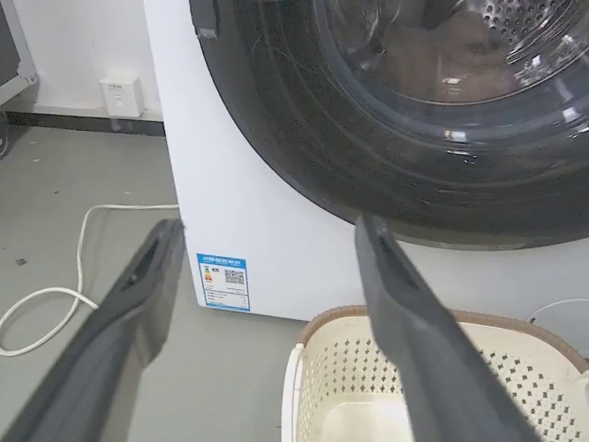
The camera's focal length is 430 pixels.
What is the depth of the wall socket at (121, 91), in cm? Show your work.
Real size ~ 10.9 cm
Opposite edges: (119, 75), (126, 118)
Apparent size = sqrt((126 - 119)**2 + (118 - 75)**2) = 44 px
Depth = focal length * real size / apparent size = 430 * 10.9 / 44 = 106.5 cm
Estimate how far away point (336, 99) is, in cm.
40.7
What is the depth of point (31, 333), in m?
0.66
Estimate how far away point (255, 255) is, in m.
0.56
